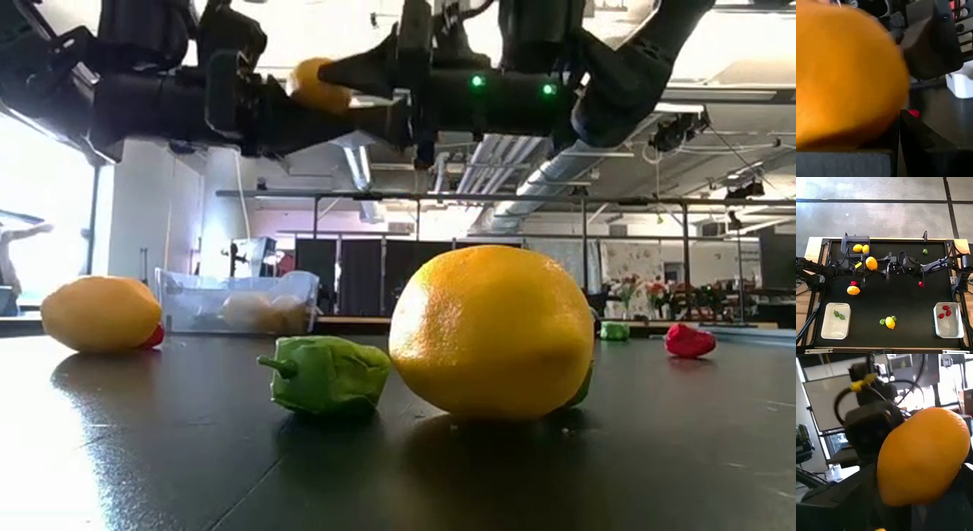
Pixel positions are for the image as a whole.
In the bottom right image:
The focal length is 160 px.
- In the image, to point at the fruit seen at x=923, y=456, up or down for the end effector?
- Up.
